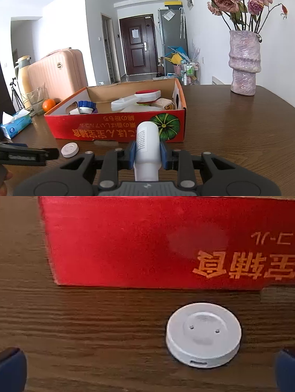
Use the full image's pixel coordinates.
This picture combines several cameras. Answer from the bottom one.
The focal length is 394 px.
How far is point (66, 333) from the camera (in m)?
0.219
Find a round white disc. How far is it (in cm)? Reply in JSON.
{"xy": [203, 333], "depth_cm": 20.7}
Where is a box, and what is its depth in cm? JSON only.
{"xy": [260, 246], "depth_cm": 22.0}
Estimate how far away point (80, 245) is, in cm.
22.5
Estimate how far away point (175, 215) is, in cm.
20.7
